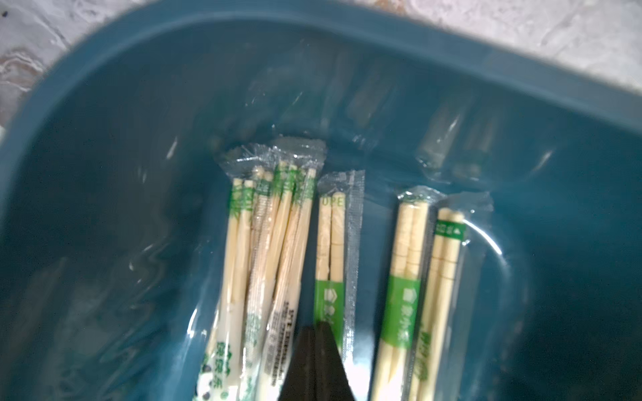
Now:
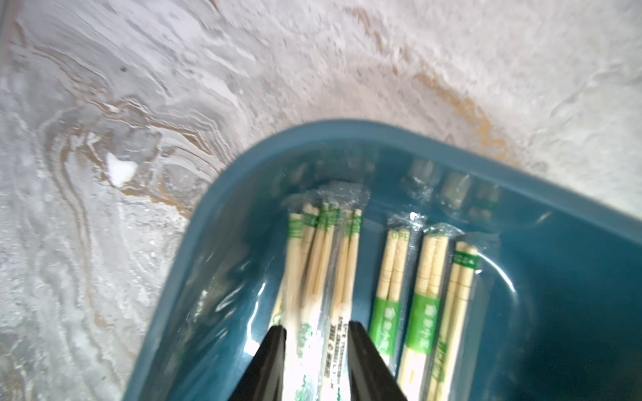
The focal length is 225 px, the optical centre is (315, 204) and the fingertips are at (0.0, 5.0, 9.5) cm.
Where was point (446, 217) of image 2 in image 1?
[425, 179]
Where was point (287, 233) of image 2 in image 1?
[231, 205]
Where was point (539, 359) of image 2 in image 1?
[534, 339]
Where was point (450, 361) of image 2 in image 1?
[434, 354]
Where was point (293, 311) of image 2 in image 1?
[238, 301]
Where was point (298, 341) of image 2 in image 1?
[243, 336]
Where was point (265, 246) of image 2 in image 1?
[196, 227]
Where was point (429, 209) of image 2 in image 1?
[404, 170]
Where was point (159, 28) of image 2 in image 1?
out of view
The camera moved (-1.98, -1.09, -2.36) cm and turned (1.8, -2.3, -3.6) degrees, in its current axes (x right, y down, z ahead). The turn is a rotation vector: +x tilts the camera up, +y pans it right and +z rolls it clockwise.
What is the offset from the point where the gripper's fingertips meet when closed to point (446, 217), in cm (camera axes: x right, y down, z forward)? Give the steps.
Same point in image 1: (425, 179)
Lens distortion: small, but non-square pixels can throw off triangulation
Estimated depth: about 11.3 cm
Right of the camera = (x - centre x) * depth / focal length = (446 - 315) * 11.3 / 225 = 6.6 cm
Down from the camera = (y - centre y) * depth / focal length = (217 - 204) * 11.3 / 225 = 0.7 cm
Offset = (right, down, depth) - fingertips = (6.6, 0.7, 11.3) - (0.0, 5.0, 9.5) = (6.6, -4.3, 1.8) cm
Between the fingers? no
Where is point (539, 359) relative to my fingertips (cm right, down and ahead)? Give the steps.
Same point in image 1: (534, 339)
Lens distortion: small, but non-square pixels can throw off triangulation
Estimated depth: about 10.8 cm
Right of the camera: about 10.8 cm
Down from the camera: about 7.0 cm
Offset = (right, down, depth) - fingertips = (10.8, 7.0, 10.8) - (0.0, 5.0, 9.5) = (10.8, 2.0, 1.3) cm
Between the fingers? no
